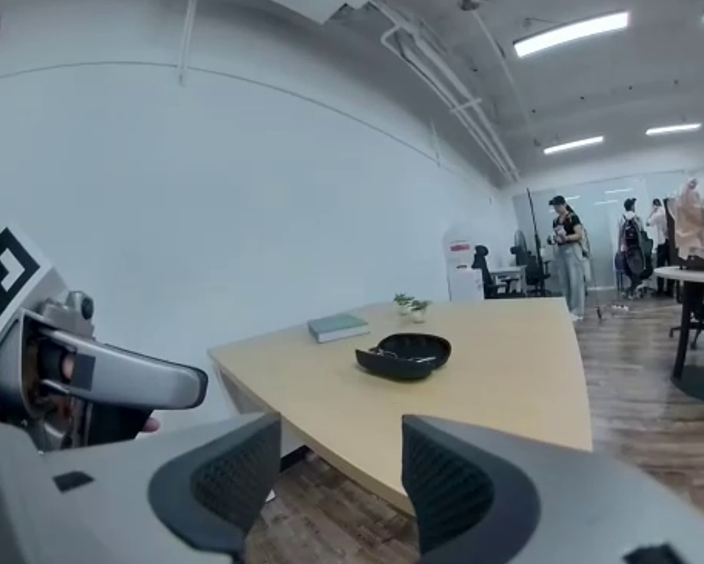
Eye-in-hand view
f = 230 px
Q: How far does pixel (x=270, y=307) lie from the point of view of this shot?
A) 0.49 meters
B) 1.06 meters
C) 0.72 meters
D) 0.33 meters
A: B)
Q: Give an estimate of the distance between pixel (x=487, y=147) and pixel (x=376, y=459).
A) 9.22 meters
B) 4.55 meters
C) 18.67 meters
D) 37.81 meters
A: B)
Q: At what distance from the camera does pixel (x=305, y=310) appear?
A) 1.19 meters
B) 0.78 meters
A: A)
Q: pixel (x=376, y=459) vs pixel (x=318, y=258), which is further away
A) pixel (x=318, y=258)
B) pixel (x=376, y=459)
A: A)
